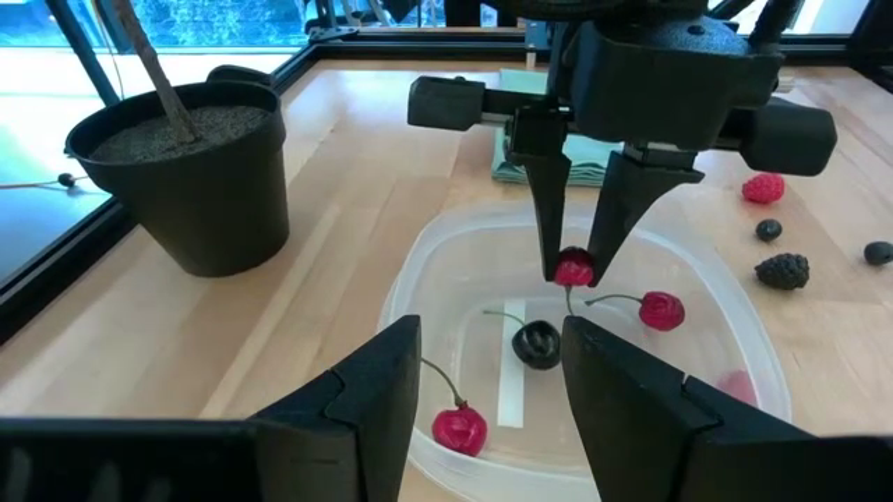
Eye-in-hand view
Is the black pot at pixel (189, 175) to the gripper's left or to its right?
The black pot at pixel (189, 175)? left.
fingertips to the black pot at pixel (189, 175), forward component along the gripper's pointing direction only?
The black pot at pixel (189, 175) is 144 mm ahead.
